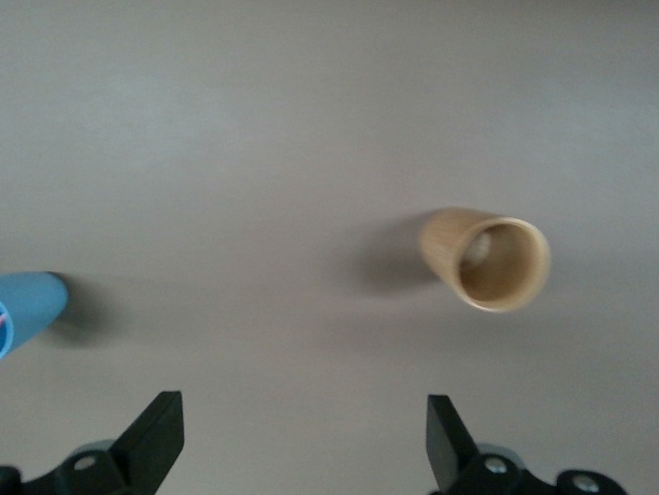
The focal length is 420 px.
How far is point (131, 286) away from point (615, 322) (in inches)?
22.50

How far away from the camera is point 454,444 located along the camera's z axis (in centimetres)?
11.4

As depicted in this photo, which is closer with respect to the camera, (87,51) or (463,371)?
(87,51)

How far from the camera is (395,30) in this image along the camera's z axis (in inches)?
16.95

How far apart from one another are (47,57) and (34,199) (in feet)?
0.488

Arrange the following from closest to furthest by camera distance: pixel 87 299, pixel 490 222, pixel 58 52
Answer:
pixel 490 222 → pixel 58 52 → pixel 87 299

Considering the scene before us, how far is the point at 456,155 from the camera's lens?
1.488 ft

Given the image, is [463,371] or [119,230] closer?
[119,230]

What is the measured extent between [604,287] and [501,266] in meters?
0.173

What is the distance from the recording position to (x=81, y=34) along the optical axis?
427mm

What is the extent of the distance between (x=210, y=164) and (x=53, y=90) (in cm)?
17.6

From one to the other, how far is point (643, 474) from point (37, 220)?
31.58 inches

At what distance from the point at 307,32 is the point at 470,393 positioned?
45.2cm

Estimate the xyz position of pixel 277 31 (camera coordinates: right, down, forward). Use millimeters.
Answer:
(-53, -222, 429)

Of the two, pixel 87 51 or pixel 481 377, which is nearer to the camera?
pixel 87 51

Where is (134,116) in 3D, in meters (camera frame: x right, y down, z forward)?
(-0.206, -0.138, 0.442)

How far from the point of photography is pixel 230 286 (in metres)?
0.476

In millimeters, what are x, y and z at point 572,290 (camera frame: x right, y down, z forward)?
(287, 50, 483)

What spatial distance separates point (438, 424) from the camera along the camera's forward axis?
129mm

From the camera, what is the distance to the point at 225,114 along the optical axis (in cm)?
44.3

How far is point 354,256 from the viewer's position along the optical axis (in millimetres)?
472

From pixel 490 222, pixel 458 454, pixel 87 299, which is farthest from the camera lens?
pixel 87 299

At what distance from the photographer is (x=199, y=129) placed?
1.461 ft
